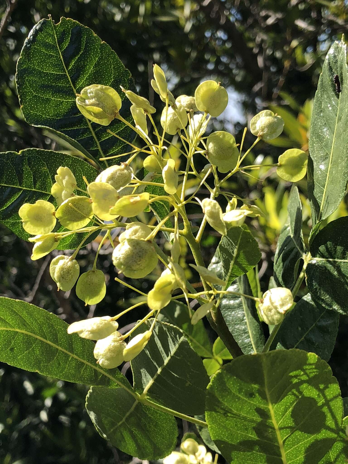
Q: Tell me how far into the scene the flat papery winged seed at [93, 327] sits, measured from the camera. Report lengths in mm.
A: About 215mm.
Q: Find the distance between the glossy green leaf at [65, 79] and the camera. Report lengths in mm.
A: About 261mm.
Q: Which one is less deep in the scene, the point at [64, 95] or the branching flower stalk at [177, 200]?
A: The branching flower stalk at [177, 200].
